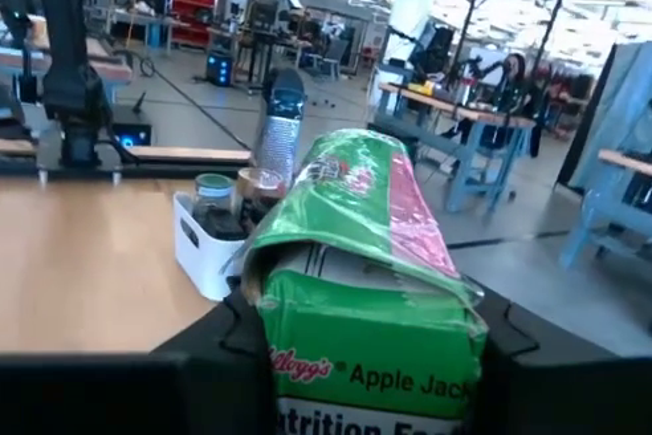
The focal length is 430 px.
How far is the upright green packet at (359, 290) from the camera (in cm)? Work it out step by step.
True span ≈ 3.4 cm
Endpoints: (259, 316), (455, 266)
Apparent span = √((455 - 259)² + (316 - 266)²) = 202 px
Distance from the camera = focal length × true span / apparent span = 430 × 3.4 / 202 = 7.2 cm
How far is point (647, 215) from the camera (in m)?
2.561
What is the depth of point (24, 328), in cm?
38.9
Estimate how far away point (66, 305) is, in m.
0.428
